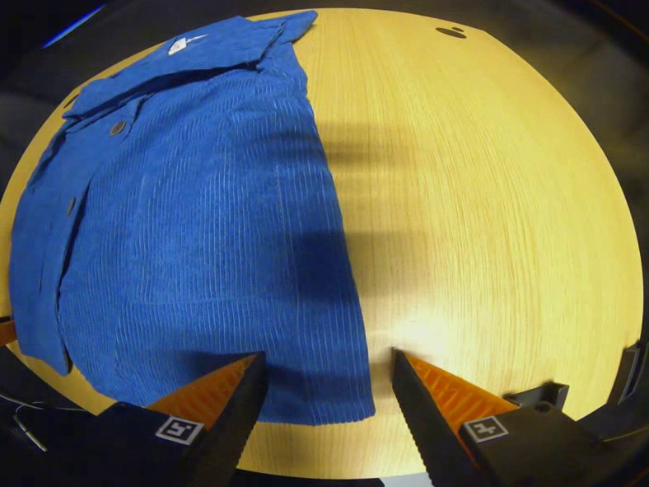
<question>Could you work out the distance between the table at (498, 208) and point (141, 248)? Answer in cm. Digits only.</question>
<answer>24</answer>
<question>Would the table at (498, 208) be farther from the viewpoint than point (358, 333)? Answer yes or no.</question>
<answer>Yes.</answer>
<question>So how far away from us is point (141, 248) in this picture? Answer in cm. Digits only.</question>
<answer>15</answer>
